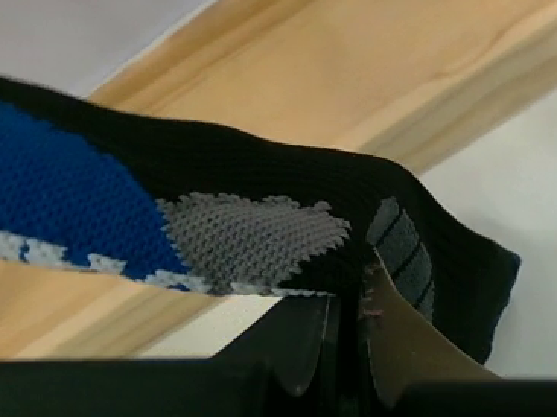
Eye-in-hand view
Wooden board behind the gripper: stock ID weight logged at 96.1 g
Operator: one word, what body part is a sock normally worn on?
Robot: Foot
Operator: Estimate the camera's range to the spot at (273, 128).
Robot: 45.6 centimetres
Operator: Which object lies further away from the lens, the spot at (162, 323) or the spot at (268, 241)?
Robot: the spot at (162, 323)
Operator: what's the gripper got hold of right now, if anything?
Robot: It's pinching a black sock with blue and grey patches.
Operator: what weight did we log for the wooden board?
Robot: The wooden board was logged at 96.1 g.
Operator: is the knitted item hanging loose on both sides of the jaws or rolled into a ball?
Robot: It's hanging loose, stretching out to both sides of the jaws.
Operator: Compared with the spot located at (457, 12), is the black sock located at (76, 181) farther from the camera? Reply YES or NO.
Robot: NO
